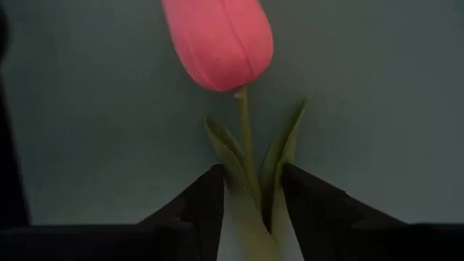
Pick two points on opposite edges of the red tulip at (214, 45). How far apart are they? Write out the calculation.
Real span ≈ 3.2 cm
Edge pixels: (172, 45), (272, 45)
Span in the image = 272 − 172 = 100 px
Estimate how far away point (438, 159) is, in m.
0.116
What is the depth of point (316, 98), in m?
0.107
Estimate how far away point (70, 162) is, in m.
0.111
